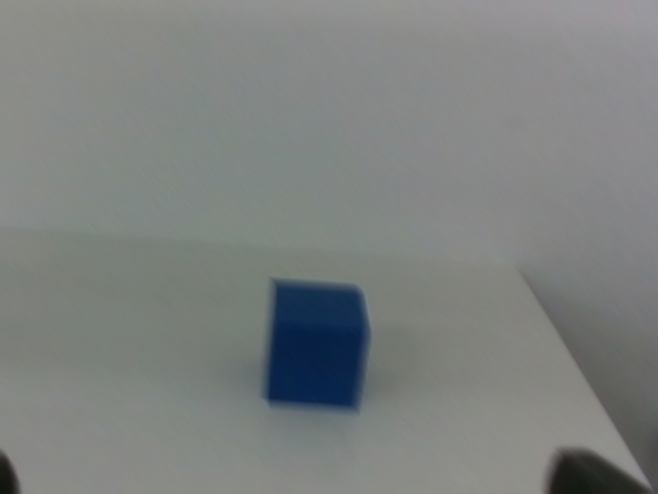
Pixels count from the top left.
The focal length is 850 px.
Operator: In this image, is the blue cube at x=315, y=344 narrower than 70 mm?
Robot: Yes
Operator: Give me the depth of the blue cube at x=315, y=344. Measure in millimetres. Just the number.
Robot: 441
